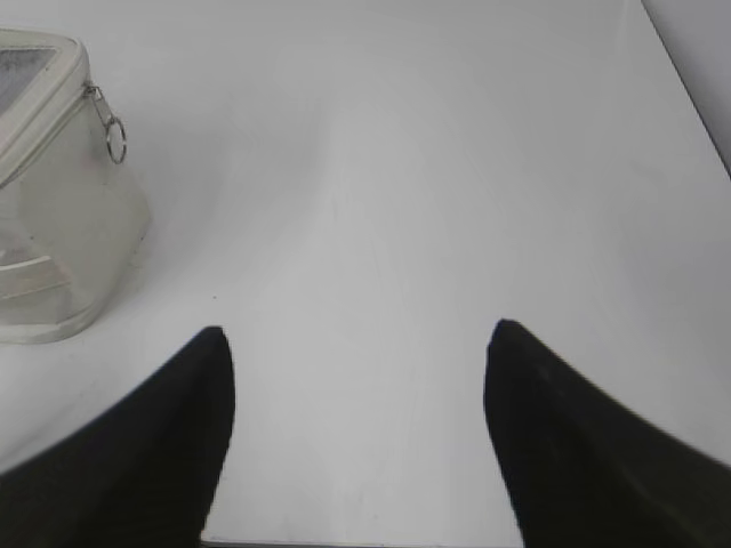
How far does the camera sit from pixel column 512, row 48?
Answer: approximately 582mm
How distant is pixel column 512, row 48 from pixel column 515, row 179?
Answer: approximately 188mm
In this picture, how far from the camera is pixel column 318, row 293?
Answer: approximately 403mm
Pixel column 436, row 432 to pixel column 318, row 293, how far?
Answer: approximately 127mm
From the camera's point of view, is pixel column 515, row 179 or pixel column 696, row 438 farther away?
Answer: pixel column 515, row 179
Distance of pixel column 456, row 362 from the lens?
Answer: approximately 372mm
Find the distance between pixel column 659, row 190 and the camera.
Answer: approximately 465mm
